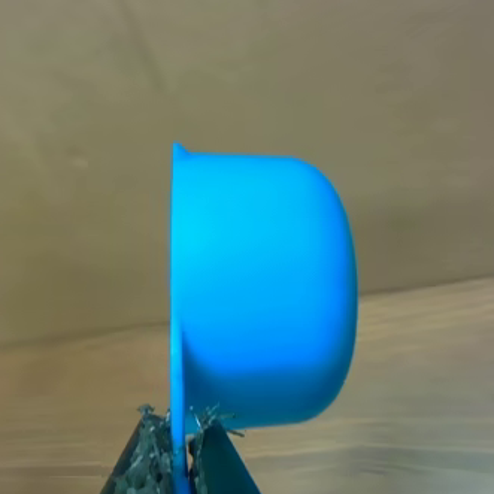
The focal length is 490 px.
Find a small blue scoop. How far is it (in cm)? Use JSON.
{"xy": [261, 241], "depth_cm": 9.9}
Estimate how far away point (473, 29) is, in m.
0.30
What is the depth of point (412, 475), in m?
0.35
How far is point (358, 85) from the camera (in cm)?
33.6
